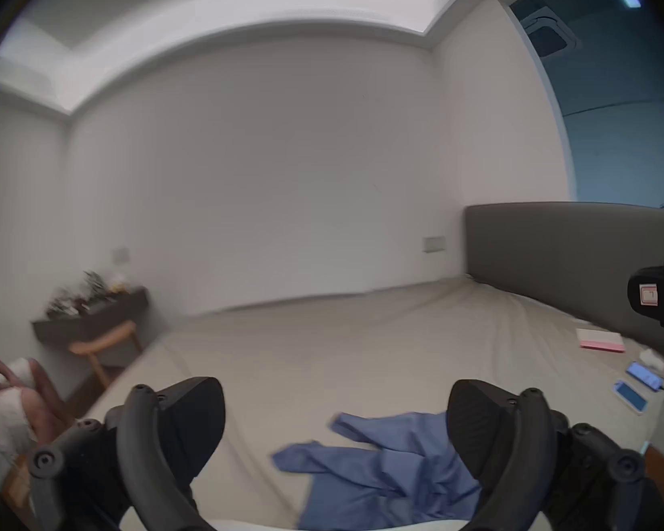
how far away is pixel column 314, row 190 from pixel column 239, row 104
(Unit: meters) Reply in plain English.
The estimated distance from pixel column 314, row 190 to pixel column 239, row 104 is 0.78 m.
How far off is pixel column 351, row 76 from whoever took this picture (meters)? Reply in plain English.
From where the picture was taken, pixel column 351, row 76 is about 1.22 m away.
Depth to pixel column 251, row 334, please. (Unit: meters) Reply in plain English.
By my estimate, pixel column 251, row 334 is 1.02 m from the camera.
From the camera's viewpoint, is pixel column 393, row 401 closer in than pixel column 314, row 190?
Yes.
Need depth of pixel column 239, row 104 from the camera. (Unit: meters) Reply in plain English.
From the lens, pixel column 239, row 104 is about 1.15 m away.
